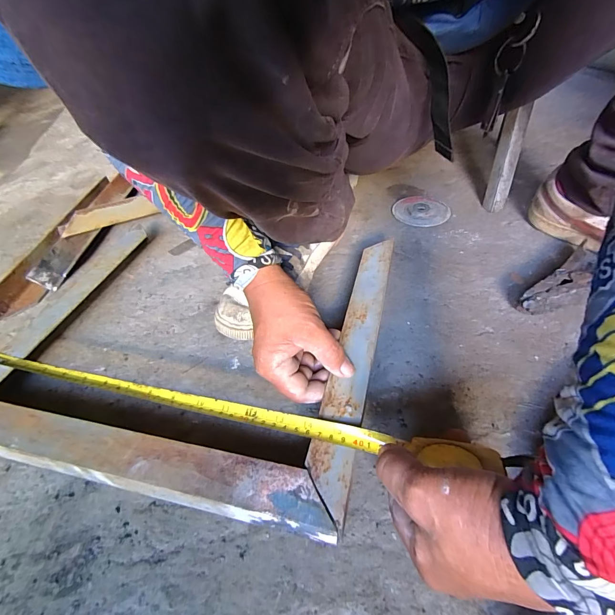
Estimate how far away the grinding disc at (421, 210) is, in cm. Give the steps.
Opposite edges: (391, 212), (451, 212)
Real size ≈ 10.2 cm
Apparent size = 451 − 391 = 60 px
Focal length ≈ 350 px
Distance from the camera = focal length × real size ÷ apparent size = 350 × 10.2 ÷ 60 = 59.5 cm
